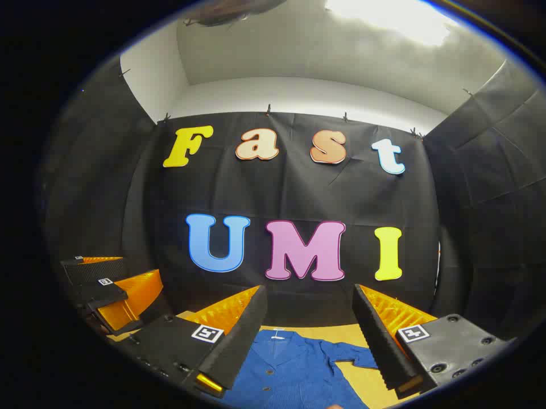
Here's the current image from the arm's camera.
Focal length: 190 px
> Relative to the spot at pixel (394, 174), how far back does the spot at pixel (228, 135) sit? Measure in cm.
18.1 centimeters.
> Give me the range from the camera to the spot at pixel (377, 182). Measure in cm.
85.2 centimeters.
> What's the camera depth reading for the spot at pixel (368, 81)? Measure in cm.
167.3 centimeters.
